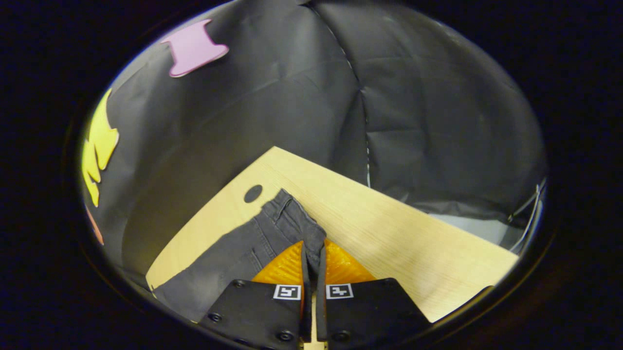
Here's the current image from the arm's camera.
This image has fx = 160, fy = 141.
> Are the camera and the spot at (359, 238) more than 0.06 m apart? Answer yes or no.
Yes
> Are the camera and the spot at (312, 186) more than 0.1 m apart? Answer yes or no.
Yes
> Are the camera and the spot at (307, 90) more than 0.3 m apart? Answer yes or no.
Yes
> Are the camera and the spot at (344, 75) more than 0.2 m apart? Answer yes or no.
Yes
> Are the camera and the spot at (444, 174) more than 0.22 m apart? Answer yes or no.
Yes
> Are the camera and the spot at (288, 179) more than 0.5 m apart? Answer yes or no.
No
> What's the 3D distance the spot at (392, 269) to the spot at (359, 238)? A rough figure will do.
0.05 m
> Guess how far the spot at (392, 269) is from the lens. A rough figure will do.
0.11 m
